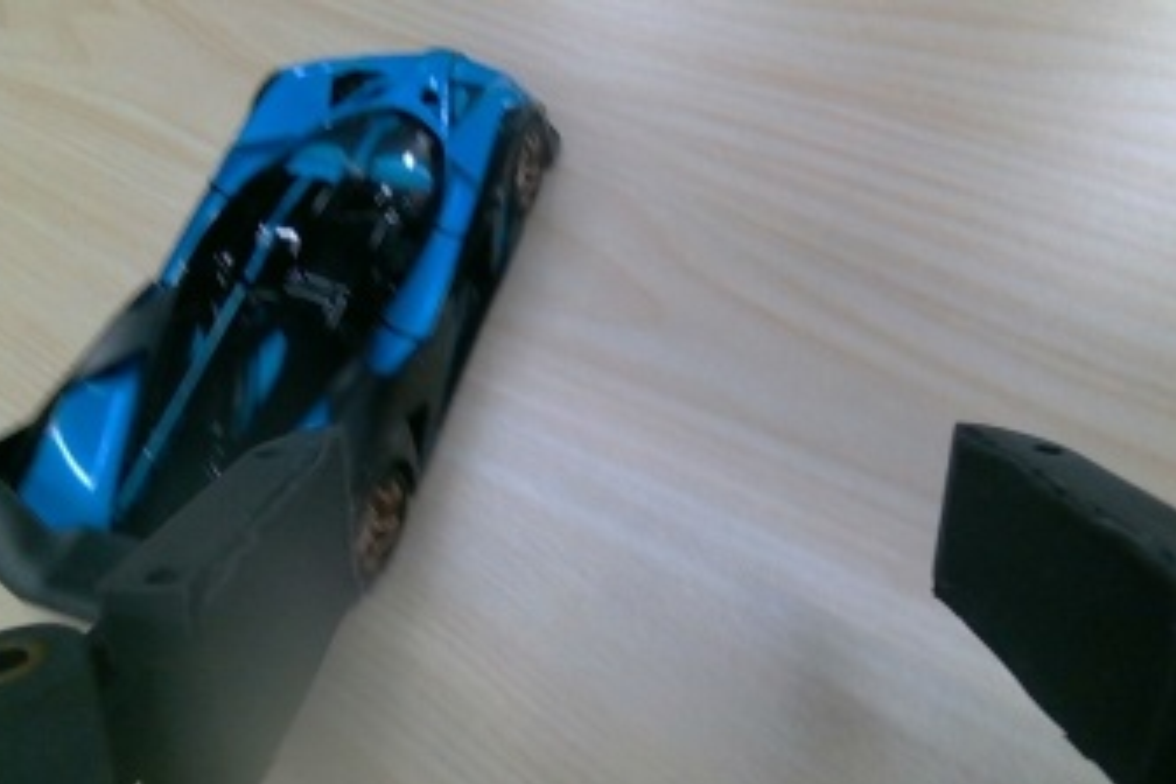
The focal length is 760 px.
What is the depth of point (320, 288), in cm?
14.3
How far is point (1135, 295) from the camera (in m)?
0.163
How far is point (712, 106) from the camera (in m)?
0.198
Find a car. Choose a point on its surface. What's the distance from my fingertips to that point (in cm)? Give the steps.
Where the fingertips would meet: pixel (636, 463), depth ≈ 11.2 cm
Car: pixel (295, 330), depth ≈ 14.0 cm
Ahead = object depth - fingertip depth = 14.0 - 11.2 = 2.8 cm
Right of the fingertips ≈ -6.0 cm
Down from the fingertips ≈ -2.3 cm
Total distance = √(ahead² + right² + down²) = √(2.8² + (-6.0)² + (-2.3)²) = 7.0 cm
